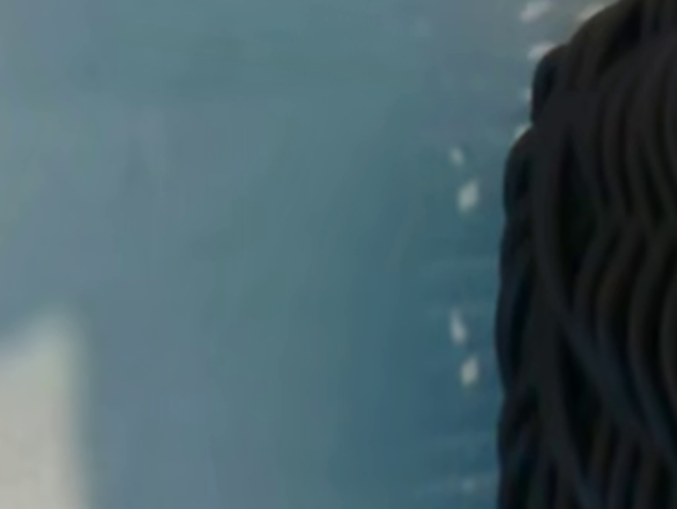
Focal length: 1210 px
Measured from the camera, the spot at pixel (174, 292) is 14.9cm away.
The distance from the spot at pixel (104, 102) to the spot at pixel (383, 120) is 3.7cm.
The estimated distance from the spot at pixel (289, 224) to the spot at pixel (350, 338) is 1.7cm.
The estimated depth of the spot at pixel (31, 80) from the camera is 13.9cm.
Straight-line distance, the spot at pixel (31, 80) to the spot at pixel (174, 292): 3.1cm.
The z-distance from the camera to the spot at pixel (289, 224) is 15.4cm.
